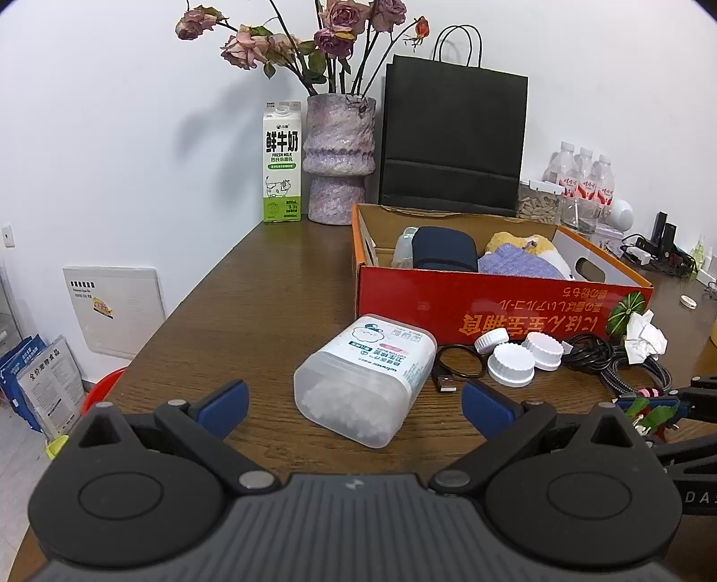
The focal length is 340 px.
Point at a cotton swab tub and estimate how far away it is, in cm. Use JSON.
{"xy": [364, 380], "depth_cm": 17.6}
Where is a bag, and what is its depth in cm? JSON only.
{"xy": [452, 139], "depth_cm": 52.4}
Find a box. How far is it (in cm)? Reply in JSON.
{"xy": [493, 309], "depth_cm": 26.0}
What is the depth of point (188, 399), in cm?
20.8
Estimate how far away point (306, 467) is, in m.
0.171
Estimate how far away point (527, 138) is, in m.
0.601
